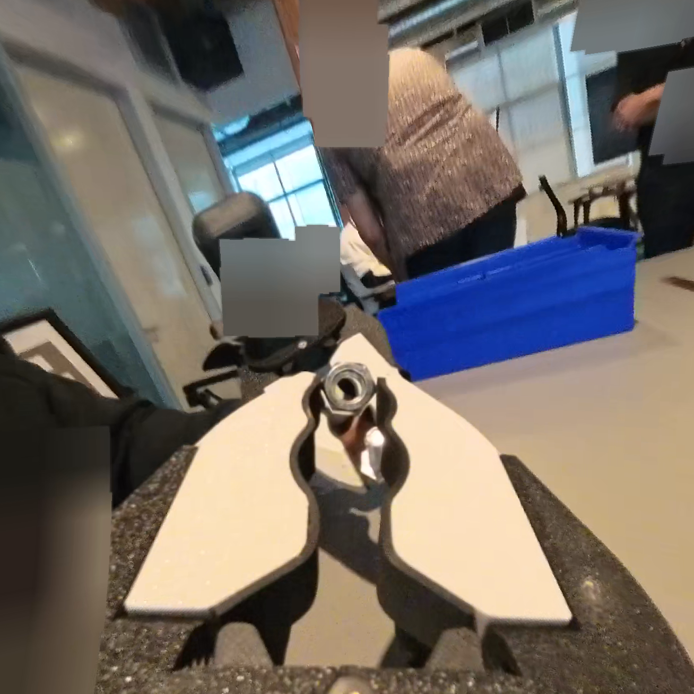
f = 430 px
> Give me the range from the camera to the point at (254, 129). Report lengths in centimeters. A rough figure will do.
514 centimeters.
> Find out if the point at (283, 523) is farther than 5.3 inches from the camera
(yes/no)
No.
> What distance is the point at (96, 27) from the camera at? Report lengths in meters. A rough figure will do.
3.12 meters.
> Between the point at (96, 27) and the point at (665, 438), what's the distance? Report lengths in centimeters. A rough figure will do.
399 centimeters.
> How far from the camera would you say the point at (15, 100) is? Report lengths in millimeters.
2339 millimeters.
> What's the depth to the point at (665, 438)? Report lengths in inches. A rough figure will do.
11 inches.
